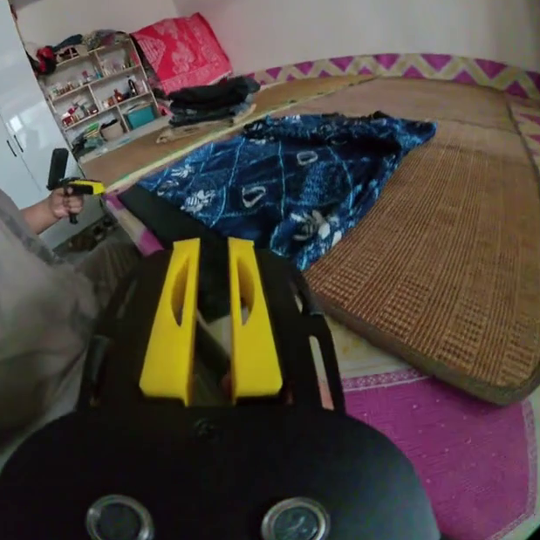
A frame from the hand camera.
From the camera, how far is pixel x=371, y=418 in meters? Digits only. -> 0.19
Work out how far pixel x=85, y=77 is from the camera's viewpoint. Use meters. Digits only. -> 1.91
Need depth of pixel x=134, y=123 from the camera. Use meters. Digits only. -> 2.55
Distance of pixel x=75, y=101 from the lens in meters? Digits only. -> 1.99
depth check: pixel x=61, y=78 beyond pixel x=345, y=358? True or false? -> True
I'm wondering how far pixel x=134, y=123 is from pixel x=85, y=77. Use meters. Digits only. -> 0.96
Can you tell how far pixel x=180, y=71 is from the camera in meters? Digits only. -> 2.31
